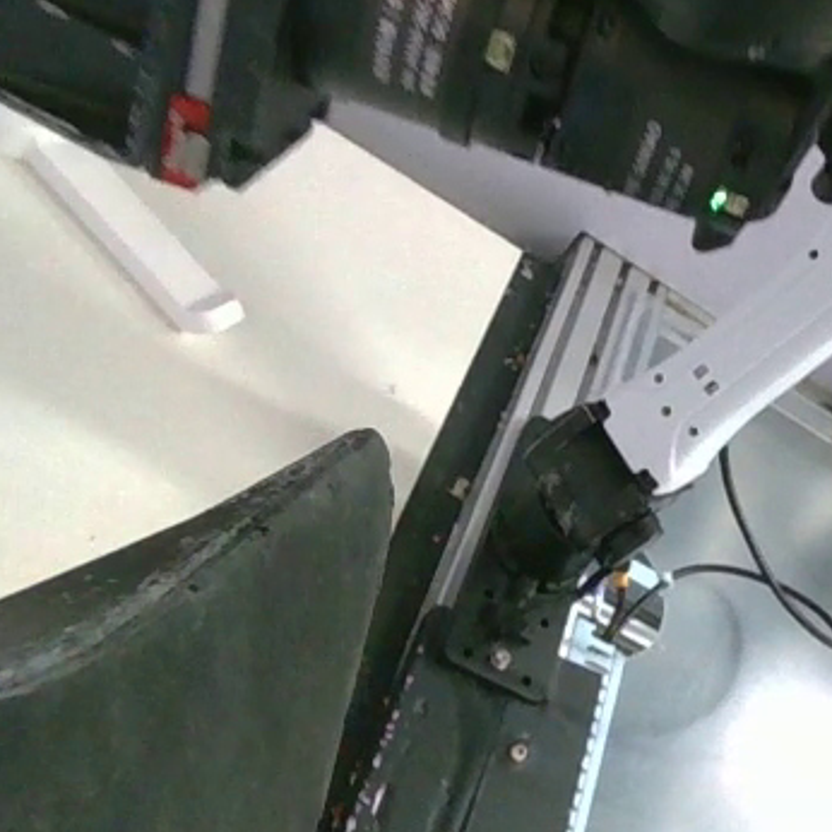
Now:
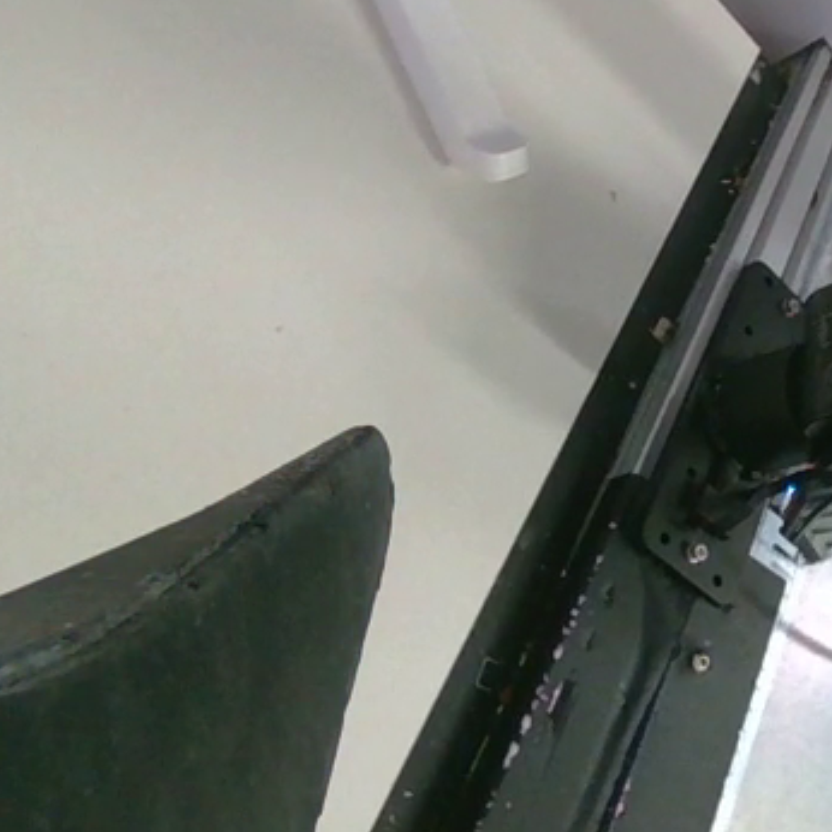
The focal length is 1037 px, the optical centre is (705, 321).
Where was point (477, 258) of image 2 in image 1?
[268, 457]
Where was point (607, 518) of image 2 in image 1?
[416, 646]
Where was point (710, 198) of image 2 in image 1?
[495, 378]
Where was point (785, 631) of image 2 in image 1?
[607, 718]
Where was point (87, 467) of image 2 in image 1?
out of view
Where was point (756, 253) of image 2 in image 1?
[538, 410]
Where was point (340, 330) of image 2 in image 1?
[147, 531]
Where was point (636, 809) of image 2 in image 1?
out of view
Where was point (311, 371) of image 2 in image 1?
hidden
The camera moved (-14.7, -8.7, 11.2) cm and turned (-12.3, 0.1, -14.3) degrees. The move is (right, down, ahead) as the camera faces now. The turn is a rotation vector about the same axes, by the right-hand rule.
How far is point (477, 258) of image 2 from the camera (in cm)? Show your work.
Same point in image 1: (268, 457)
Lens distortion: small
With the camera's turn undone = (268, 457) rotated by (12.3, -0.1, 14.3) degrees = (271, 122)
Shift in x = 271 - 477 = -206 px
Pixels from centre = 271 - 705 = -434 px
Depth = (focal length · move right - pixels from centre · move ahead) / shift = (1037 · (-14.7) - (-434) · 11.2) / (-206) = (-15243.9 - (-4860.8)) / (-206) = -10383.1 / (-206) = 50.4 cm
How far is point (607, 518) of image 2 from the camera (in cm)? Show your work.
Same point in image 1: (416, 646)
Lens distortion: small
With the camera's turn undone = (416, 646) rotated by (12.3, -0.1, 14.3) degrees = (382, 338)
Shift in x = 382 - 607 = -225 px
Pixels from centre = 382 - 705 = -323 px
Depth = (focal length · move right - pixels from centre · move ahead) / shift = (1037 · (-14.7) - (-323) · 11.2) / (-225) = (-15243.9 - (-3617.6)) / (-225) = -11626.3 / (-225) = 51.7 cm
